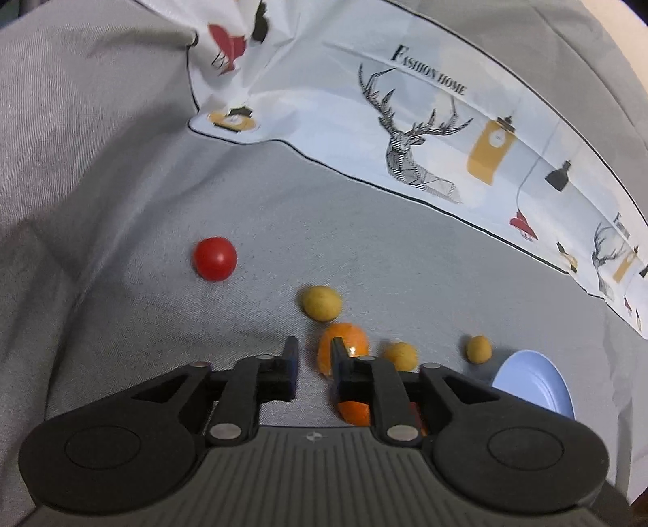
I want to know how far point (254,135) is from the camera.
Seen from the camera, point (254,135) lies at a depth of 0.304 m.

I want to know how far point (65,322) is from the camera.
Seen from the camera, point (65,322) lies at a depth of 0.146 m.

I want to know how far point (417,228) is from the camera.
Seen from the camera, point (417,228) lies at a depth of 0.320 m.

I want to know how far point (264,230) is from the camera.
Seen from the camera, point (264,230) lies at a depth of 0.248 m.

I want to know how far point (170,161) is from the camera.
Seen from the camera, point (170,161) lies at a depth of 0.257 m.

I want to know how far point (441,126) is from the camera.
Seen from the camera, point (441,126) lies at a depth of 0.396 m.

